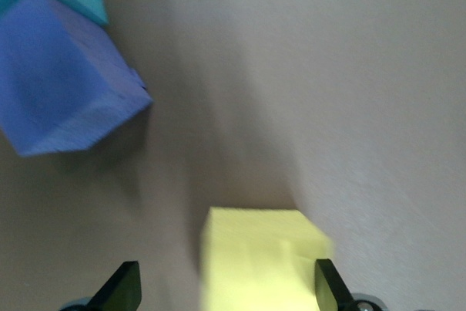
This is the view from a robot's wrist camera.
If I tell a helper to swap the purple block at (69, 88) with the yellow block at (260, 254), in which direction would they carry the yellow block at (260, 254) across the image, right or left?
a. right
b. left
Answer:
b
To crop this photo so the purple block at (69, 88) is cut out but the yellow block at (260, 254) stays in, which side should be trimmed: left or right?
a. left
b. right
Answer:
a
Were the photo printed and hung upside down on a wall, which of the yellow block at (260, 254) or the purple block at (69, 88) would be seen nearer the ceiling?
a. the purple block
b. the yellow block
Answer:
b
